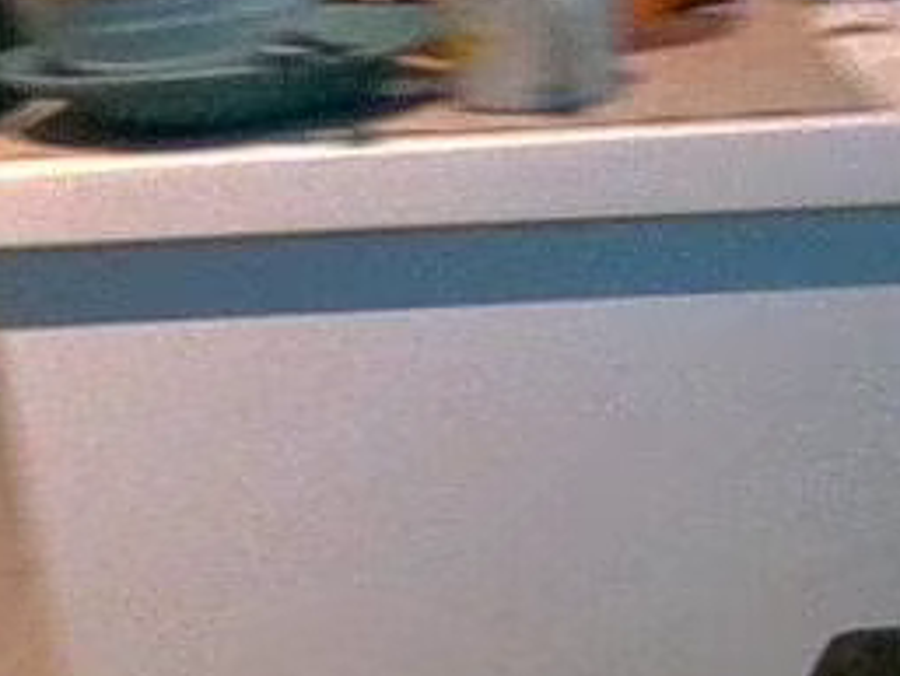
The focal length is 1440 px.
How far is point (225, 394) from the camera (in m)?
0.685
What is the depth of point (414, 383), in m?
0.663
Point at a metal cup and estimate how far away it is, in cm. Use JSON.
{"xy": [530, 8], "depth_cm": 60.6}
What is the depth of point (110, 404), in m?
0.701
